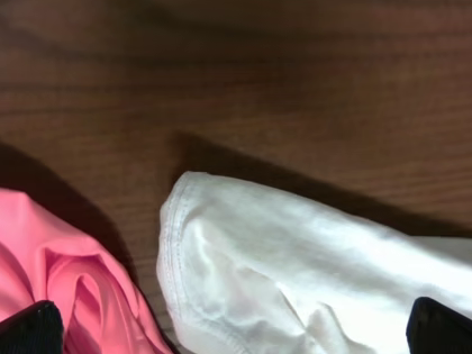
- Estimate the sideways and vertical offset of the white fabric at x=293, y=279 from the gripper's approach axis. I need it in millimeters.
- Shift 33 millimeters right and 45 millimeters down.
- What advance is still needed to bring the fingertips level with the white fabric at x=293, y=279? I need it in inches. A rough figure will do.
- Roughly 3 inches ahead of the tips.
